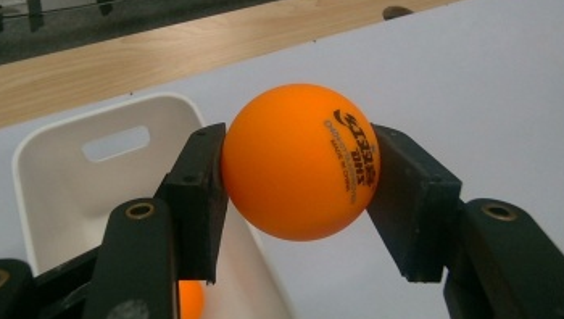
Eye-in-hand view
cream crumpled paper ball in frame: N
